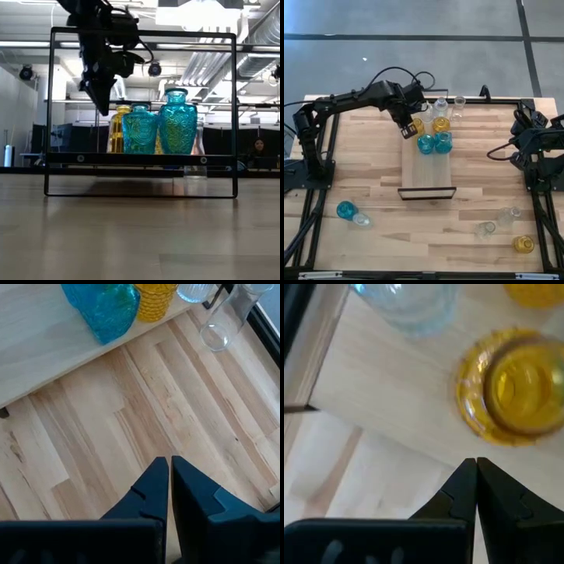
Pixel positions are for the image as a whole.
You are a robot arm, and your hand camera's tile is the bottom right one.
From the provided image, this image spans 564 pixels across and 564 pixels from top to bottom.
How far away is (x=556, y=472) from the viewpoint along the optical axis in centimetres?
19.1

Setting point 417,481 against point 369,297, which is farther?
point 417,481

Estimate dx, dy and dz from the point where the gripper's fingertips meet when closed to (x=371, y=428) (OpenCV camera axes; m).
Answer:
(-0.065, -0.016, 0.102)

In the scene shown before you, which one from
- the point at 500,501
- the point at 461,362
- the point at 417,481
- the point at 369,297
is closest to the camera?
the point at 500,501

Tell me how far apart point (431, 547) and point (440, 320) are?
170 millimetres

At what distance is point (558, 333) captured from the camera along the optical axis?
17.8 centimetres

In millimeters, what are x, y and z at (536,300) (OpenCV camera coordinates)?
(77, -85, 163)

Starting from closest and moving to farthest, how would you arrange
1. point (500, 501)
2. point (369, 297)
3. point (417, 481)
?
point (500, 501) < point (369, 297) < point (417, 481)

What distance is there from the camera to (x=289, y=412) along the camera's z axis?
0.19 m

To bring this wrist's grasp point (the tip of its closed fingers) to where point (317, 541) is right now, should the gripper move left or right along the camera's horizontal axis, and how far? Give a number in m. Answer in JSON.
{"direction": "left", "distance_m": 0.038}

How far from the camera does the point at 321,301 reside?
24.8 cm

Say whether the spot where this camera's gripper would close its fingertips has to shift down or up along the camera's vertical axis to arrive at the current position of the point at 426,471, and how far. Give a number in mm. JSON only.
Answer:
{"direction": "down", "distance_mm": 28}

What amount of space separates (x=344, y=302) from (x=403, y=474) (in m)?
0.16

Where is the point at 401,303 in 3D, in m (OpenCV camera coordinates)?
(-0.011, -0.063, 0.134)

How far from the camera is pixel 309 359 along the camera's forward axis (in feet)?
0.84

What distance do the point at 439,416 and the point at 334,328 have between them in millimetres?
105

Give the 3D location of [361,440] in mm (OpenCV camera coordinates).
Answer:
(-60, 16, 258)

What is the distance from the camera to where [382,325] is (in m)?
0.20

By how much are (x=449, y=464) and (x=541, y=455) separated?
7.5 centimetres

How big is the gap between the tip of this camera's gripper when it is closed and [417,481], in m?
0.15

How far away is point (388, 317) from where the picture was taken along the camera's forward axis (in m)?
0.16

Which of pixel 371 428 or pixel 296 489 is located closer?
pixel 371 428

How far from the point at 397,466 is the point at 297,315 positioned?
169 millimetres

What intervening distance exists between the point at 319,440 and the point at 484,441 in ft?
0.54

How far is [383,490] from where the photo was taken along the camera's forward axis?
26.1 centimetres

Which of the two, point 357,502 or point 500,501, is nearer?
point 500,501

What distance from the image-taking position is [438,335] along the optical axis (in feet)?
0.63
